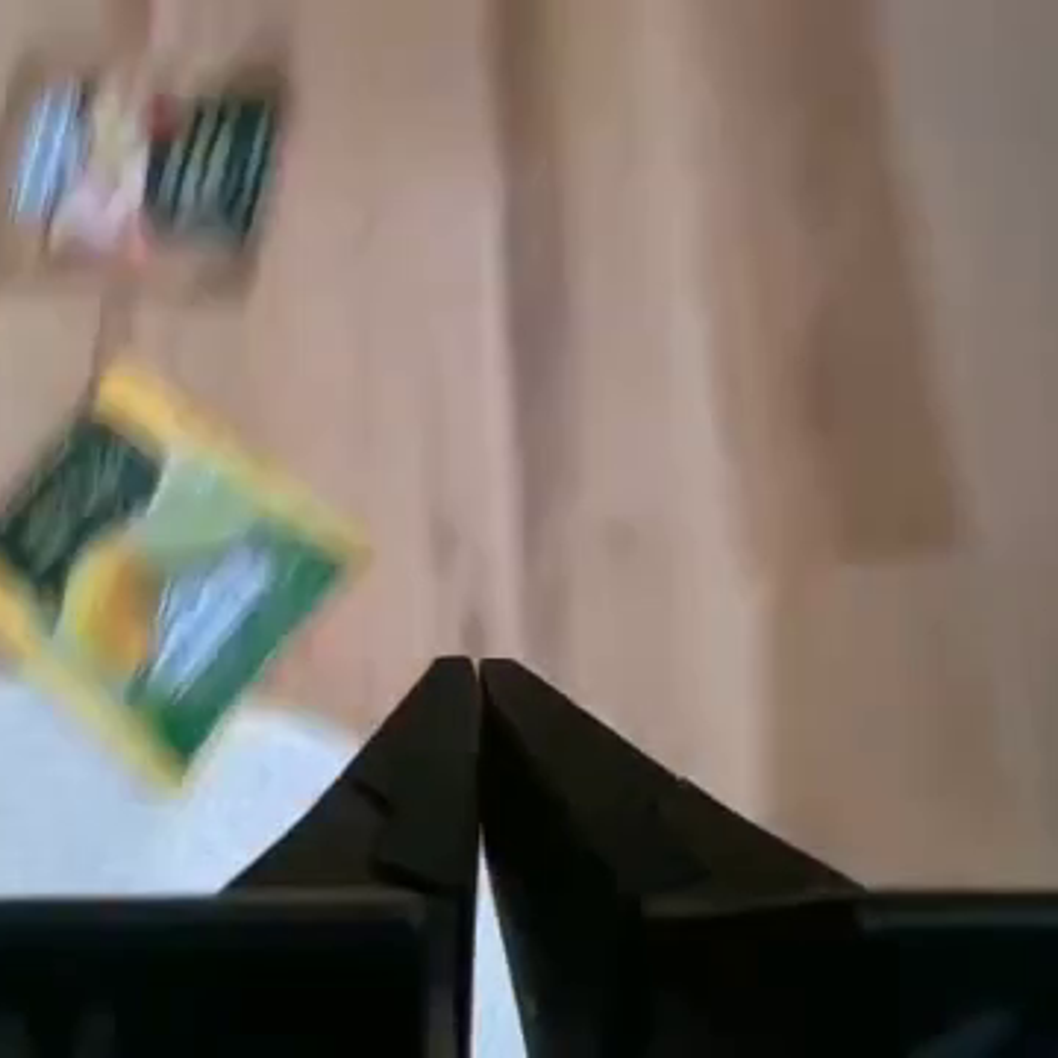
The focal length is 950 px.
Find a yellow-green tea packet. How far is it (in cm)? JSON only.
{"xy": [157, 559], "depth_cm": 20.7}
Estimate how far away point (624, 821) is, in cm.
6.7
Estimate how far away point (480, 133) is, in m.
0.223
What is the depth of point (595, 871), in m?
0.063
